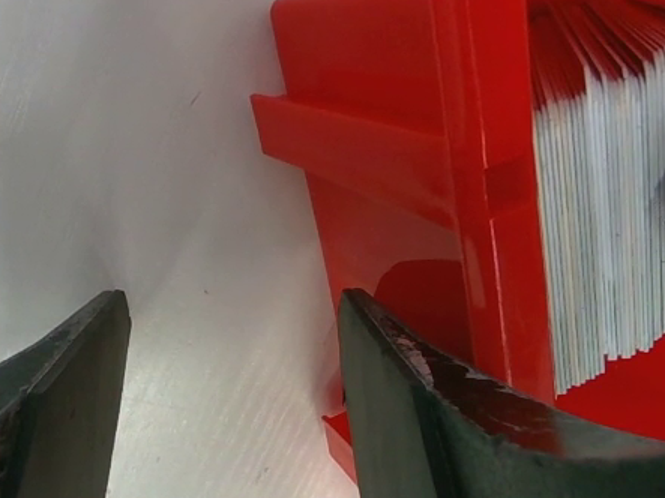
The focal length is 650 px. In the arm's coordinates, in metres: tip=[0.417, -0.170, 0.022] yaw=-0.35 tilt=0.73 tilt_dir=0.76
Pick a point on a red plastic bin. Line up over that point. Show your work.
Red plastic bin: pixel (386, 153)
Spot straight below the gripper: (215, 287)
Error right in the picture ≈ 0.010 m
Error up in the picture ≈ 0.039 m
Picture right, in the arm's axes = (cos(yaw), sin(yaw)) = (cos(-0.35), sin(-0.35)) = (0.939, -0.343)
Picture up, in the arm's axes = (-sin(yaw), cos(yaw)) = (0.343, 0.939)
Move = error right × picture right + error up × picture up = 0.010 × (0.939, -0.343) + 0.039 × (0.343, 0.939) = (0.023, 0.033) m
New position = tip + move = (0.417, -0.170) + (0.023, 0.033) = (0.440, -0.137) m
Distance to move = √(0.023² + 0.033²) = 0.040 m
Already lined up (within 0.02 m)? 0.040 ≥ 0.02, so no
